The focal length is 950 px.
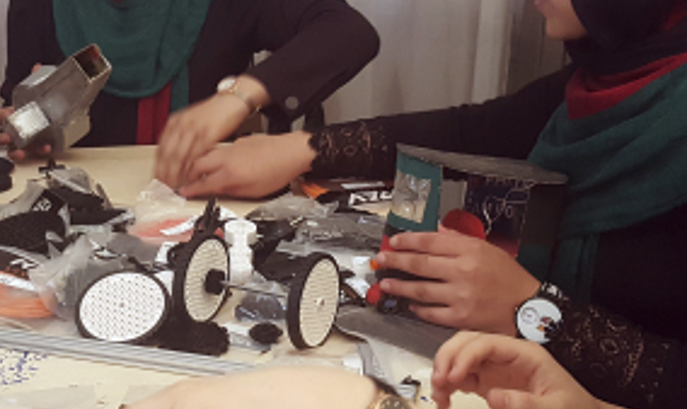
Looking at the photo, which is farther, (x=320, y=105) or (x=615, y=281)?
(x=320, y=105)

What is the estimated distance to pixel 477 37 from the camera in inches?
101

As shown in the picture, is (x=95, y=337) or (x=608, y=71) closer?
(x=95, y=337)

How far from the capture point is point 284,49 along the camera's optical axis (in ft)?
5.64

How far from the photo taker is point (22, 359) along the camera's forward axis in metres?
0.89

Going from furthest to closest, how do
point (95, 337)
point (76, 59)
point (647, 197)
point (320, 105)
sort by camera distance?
point (320, 105) > point (76, 59) > point (647, 197) > point (95, 337)

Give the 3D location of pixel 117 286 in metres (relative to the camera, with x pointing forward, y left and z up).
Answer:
(0.93, 0.23, -0.08)

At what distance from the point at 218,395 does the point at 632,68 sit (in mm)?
803

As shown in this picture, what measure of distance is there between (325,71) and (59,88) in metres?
0.50

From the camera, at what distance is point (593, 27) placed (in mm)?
1157

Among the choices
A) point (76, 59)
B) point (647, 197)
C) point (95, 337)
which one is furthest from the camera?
point (76, 59)

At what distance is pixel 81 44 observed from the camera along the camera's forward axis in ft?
6.25

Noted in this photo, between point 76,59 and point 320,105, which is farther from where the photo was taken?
point 320,105

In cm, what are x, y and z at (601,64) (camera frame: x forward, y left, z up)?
(122, -32, 17)

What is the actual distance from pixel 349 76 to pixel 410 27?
0.81m

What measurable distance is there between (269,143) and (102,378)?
632mm

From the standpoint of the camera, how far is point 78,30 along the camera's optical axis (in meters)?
1.91

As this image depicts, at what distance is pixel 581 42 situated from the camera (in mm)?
1248

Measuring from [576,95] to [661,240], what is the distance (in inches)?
8.9

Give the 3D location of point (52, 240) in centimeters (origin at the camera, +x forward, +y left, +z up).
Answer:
(109, 35, -4)

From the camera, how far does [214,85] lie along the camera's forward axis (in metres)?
1.95

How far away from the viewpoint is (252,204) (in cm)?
138

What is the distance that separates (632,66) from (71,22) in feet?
3.92
